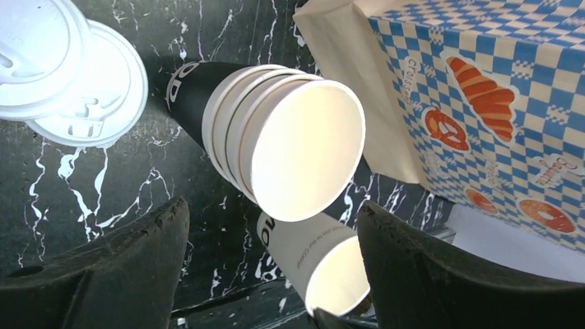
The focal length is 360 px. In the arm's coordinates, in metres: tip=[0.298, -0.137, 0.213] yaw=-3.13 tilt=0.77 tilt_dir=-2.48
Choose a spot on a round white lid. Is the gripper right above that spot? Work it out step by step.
Round white lid: at (100, 114)
Going straight down, the gripper lands at: (141, 109)
Gap right in the image ≈ -0.029 m
Gap up in the image ≈ 0.001 m
Image right, in the arm's axes = (cos(yaw), sin(yaw)) = (cos(-3.13), sin(-3.13)) = (-1.000, -0.012)
Image up, in the arm's axes = (-sin(yaw), cos(yaw)) = (0.012, -1.000)
Move = gap right × image right + gap up × image up = -0.029 × (-1.000, -0.012) + 0.001 × (0.012, -1.000) = (0.029, -0.001) m
Goal = tip + move = (0.298, -0.137) + (0.029, -0.001) = (0.327, -0.138) m
Distance to move = √(0.029² + (-0.001)²) = 0.029 m
Lined up (within 0.02 m)? 0.029 ≥ 0.02, so no
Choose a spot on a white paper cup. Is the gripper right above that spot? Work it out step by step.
White paper cup: at (313, 249)
Going straight down, the gripper lands at: (141, 109)
Gap right in the image ≈ 0.096 m
Gap up in the image ≈ -0.118 m
Image right, in the arm's axes = (cos(yaw), sin(yaw)) = (cos(-3.13), sin(-3.13)) = (-1.000, -0.012)
Image up, in the arm's axes = (-sin(yaw), cos(yaw)) = (0.012, -1.000)
Move = gap right × image right + gap up × image up = 0.096 × (-1.000, -0.012) + (-0.118) × (0.012, -1.000) = (-0.097, 0.117) m
Goal = tip + move = (0.298, -0.137) + (-0.097, 0.117) = (0.201, -0.020) m
Distance to move = √((-0.097)² + 0.117²) = 0.152 m
Lined up (within 0.02 m)? 0.152 ≥ 0.02, so no
